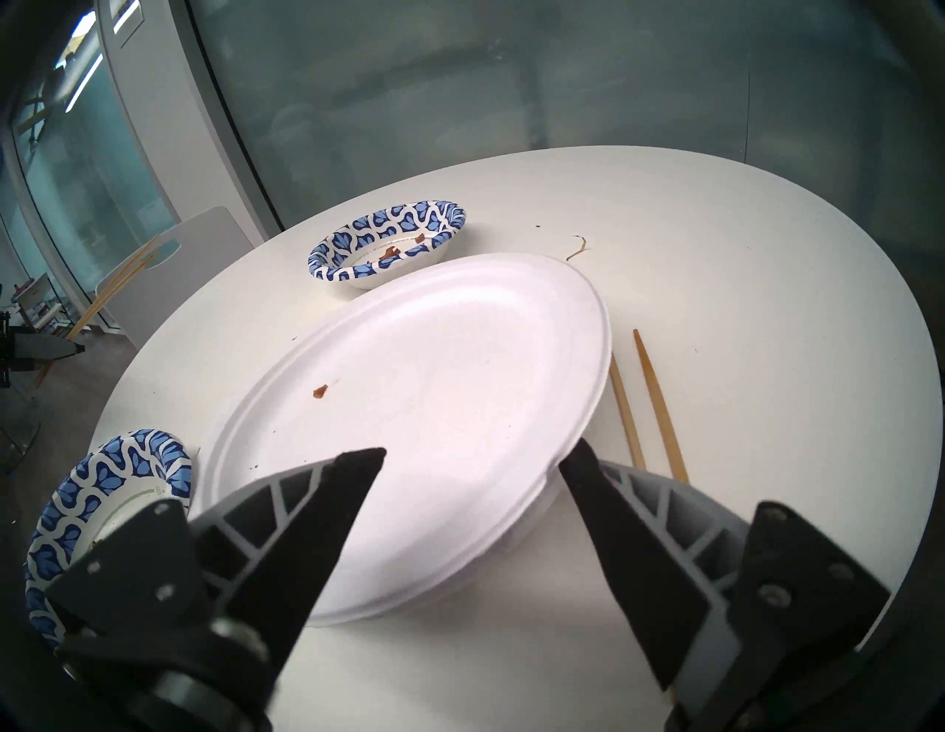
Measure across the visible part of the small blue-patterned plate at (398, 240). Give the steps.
True size: about 17.1 cm
Opposite edges: (311, 274), (464, 213)
Size in pixels = sqrt((464 - 311)^2 + (274 - 213)^2) = 165 px
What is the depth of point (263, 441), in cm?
22.9
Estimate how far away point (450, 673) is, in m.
0.123
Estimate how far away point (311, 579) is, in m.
0.077
